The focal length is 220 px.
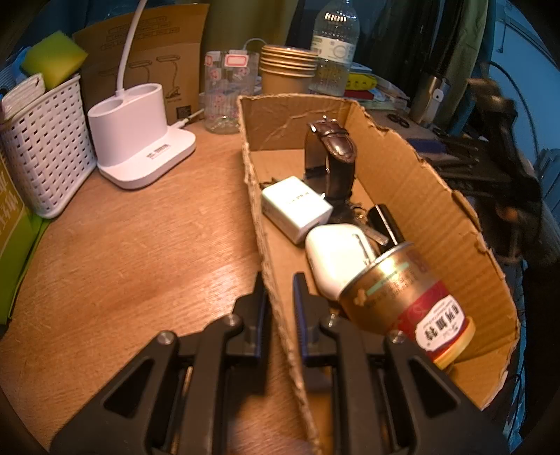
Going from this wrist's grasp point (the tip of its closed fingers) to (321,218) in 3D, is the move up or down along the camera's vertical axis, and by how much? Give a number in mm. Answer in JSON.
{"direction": "up", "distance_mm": 41}

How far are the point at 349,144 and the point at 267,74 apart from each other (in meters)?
0.169

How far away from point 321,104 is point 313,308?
19.5 cm

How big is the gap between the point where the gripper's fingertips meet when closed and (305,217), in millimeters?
46

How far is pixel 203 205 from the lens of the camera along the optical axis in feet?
0.544

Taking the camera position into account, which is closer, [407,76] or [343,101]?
[343,101]

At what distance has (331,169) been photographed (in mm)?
135

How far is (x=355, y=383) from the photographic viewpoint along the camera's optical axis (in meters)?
0.048

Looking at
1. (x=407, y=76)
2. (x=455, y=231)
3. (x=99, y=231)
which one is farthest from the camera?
(x=407, y=76)

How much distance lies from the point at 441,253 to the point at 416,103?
51.0 cm

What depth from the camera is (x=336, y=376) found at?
0.192 feet

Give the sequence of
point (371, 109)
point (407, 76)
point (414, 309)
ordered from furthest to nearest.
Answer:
point (407, 76), point (371, 109), point (414, 309)

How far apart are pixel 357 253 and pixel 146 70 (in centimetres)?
29.3

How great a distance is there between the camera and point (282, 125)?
0.675ft

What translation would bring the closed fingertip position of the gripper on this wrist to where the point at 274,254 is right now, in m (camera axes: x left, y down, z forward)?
(0.002, -0.016, 0.015)

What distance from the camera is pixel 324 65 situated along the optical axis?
0.735 ft

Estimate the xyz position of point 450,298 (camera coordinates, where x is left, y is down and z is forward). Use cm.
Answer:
(-8.1, 3.3, 7.3)

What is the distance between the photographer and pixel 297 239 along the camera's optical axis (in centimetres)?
14.6

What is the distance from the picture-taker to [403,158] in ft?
0.484

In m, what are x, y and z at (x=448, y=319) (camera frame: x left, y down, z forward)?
(-0.075, 0.040, 0.066)

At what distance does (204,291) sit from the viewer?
0.124m

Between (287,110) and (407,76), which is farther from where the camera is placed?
(407,76)

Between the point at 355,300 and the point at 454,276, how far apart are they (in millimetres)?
84

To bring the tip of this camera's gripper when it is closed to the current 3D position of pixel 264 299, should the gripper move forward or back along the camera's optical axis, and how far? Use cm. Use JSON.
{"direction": "back", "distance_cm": 3.4}

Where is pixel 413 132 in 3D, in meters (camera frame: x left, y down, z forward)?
(-0.305, -0.213, 0.380)

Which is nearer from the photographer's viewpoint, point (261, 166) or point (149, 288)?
point (149, 288)

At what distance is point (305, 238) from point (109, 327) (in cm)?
15.0
